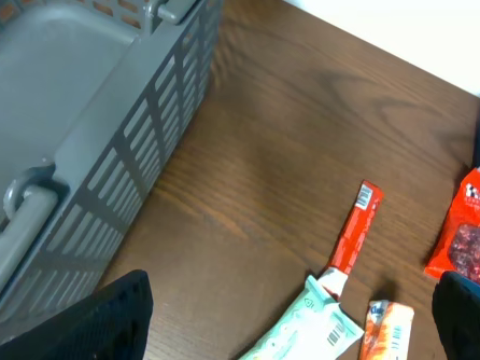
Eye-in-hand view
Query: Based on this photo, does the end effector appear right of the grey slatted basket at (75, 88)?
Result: yes
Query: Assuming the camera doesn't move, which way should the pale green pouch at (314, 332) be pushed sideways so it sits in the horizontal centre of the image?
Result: left
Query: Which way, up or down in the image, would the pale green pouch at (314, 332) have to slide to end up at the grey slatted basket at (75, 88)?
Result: up
